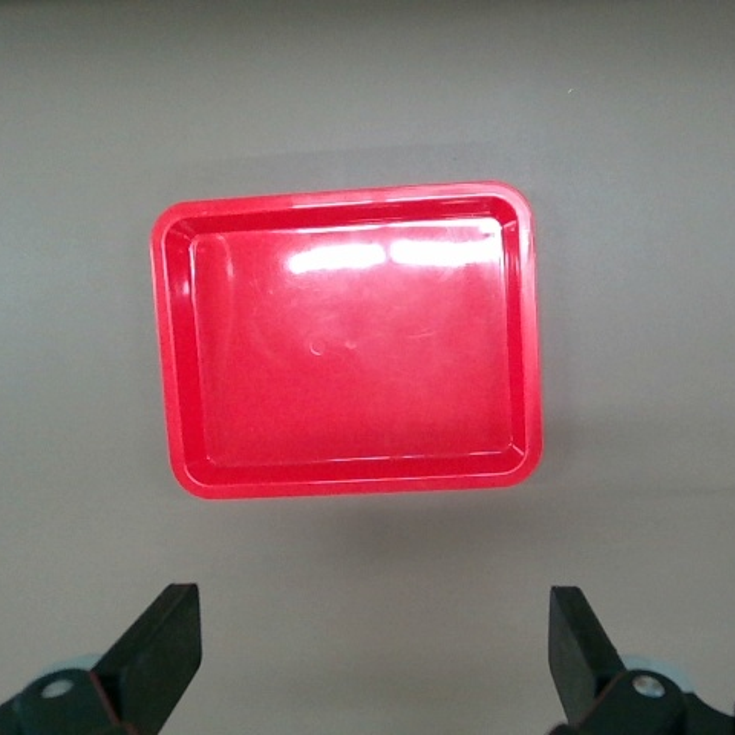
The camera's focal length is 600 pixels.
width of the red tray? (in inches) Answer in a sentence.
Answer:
I'd estimate 13.0 inches.
